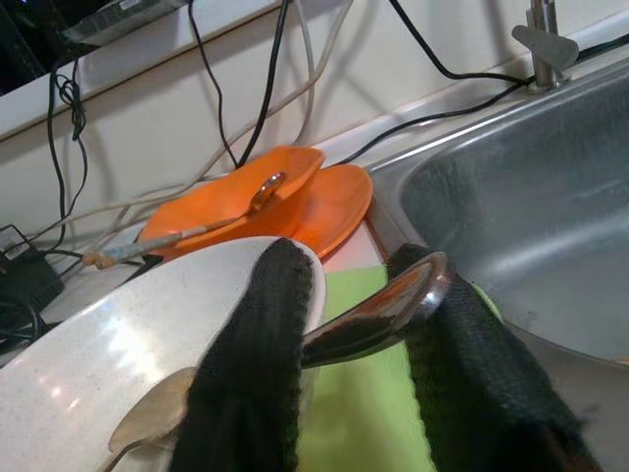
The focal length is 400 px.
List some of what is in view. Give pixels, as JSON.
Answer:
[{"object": "metal spoon", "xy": [384, 315]}]

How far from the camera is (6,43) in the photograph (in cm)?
48.9

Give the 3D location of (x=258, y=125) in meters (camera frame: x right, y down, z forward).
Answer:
(-0.064, -0.122, 0.437)

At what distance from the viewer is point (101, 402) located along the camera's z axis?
190 mm

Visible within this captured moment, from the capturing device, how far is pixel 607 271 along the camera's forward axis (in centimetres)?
42.2

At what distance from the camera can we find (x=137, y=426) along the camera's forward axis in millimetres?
170

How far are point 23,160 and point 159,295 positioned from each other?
0.43 meters

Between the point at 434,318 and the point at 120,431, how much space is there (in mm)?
168

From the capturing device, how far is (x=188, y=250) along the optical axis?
0.30 metres

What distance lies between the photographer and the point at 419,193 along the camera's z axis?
0.40 meters

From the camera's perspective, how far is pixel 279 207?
305 millimetres

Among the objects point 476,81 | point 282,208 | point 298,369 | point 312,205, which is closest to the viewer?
point 298,369

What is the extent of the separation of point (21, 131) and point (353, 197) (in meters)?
0.43

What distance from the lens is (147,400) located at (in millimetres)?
187

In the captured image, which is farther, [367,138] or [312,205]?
[367,138]

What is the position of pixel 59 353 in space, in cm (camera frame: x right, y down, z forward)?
(-12.9, 5.9, 19.7)

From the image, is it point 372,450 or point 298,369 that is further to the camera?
point 372,450

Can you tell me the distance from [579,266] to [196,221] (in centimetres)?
42.4
